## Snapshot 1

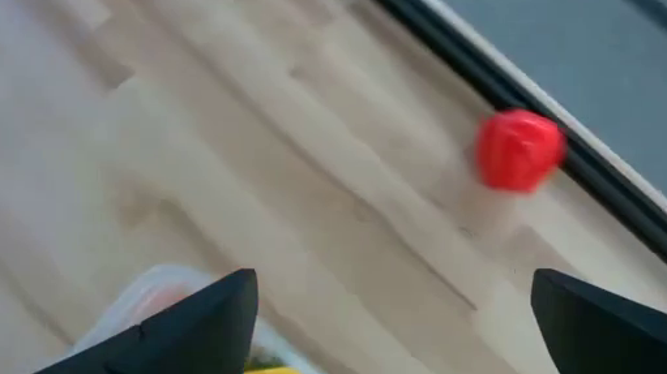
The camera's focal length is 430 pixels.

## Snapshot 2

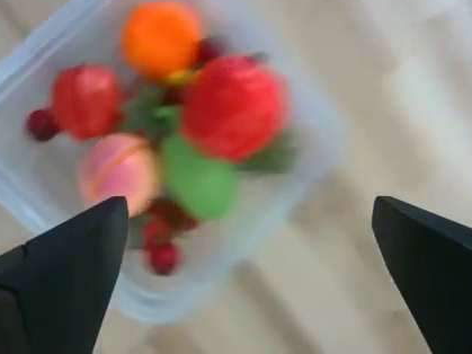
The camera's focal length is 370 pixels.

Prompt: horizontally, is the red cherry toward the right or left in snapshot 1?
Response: right

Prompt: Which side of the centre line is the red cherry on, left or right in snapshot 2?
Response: left

